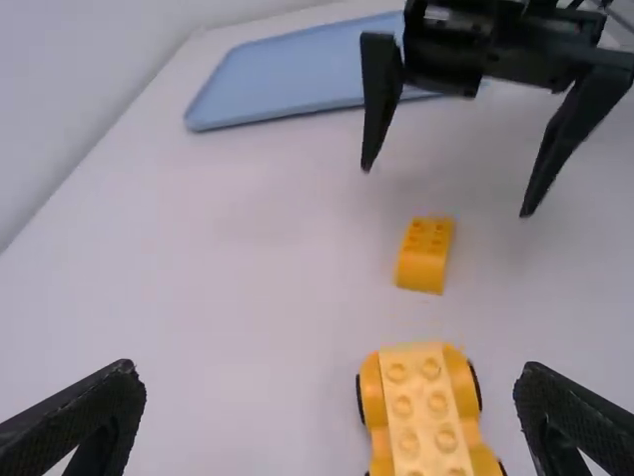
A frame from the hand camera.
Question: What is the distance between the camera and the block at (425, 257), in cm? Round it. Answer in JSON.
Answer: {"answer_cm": 26}

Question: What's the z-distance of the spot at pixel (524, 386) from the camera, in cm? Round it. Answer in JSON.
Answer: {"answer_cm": 9}

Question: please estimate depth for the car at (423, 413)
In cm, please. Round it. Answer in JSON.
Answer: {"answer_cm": 17}

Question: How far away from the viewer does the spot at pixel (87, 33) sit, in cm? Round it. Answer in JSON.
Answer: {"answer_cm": 58}

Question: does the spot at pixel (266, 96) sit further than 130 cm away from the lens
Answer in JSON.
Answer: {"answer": false}

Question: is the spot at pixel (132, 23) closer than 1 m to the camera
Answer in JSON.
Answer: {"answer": true}

